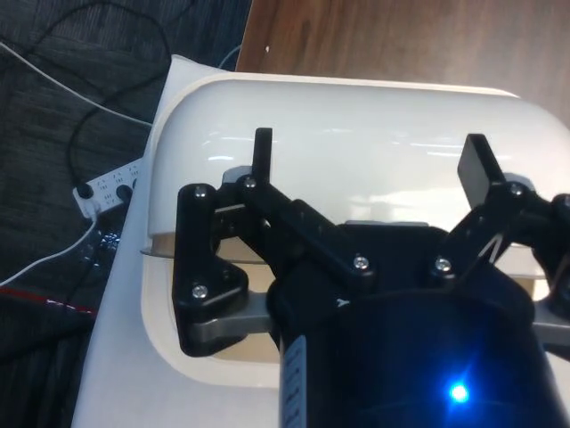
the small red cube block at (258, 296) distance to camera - not found
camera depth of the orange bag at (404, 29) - not visible
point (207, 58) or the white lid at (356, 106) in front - the white lid at (356, 106)
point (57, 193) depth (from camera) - 1.41 meters
